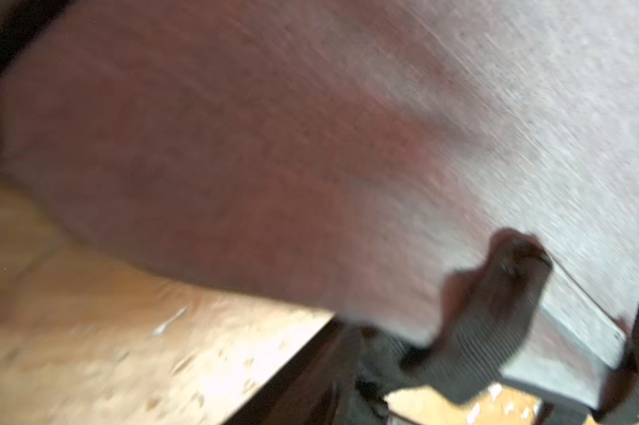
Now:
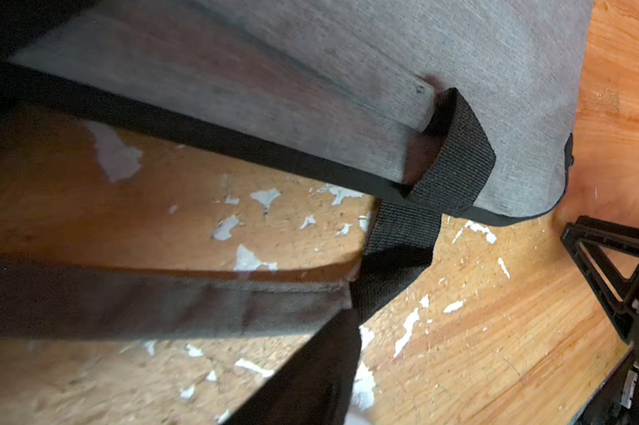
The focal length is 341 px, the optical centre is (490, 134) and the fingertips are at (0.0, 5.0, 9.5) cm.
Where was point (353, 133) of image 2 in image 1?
[584, 376]
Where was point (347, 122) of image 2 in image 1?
[582, 370]
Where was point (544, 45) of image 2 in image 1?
out of view
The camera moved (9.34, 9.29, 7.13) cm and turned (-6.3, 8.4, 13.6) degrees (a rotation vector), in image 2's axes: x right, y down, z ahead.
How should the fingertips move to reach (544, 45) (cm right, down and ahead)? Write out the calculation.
Same point in image 1: out of view, so can't triangulate
Estimated depth ≈ 22.2 cm
Right of the camera ≈ 3.5 cm
Down from the camera ≈ -5.4 cm
From the fingertips = (right, down, depth) - fingertips = (3.5, -5.4, 22.2) - (0.0, 5.0, 9.5) = (3.5, -10.4, 12.7) cm
Would closing now pinch that exact spot? no
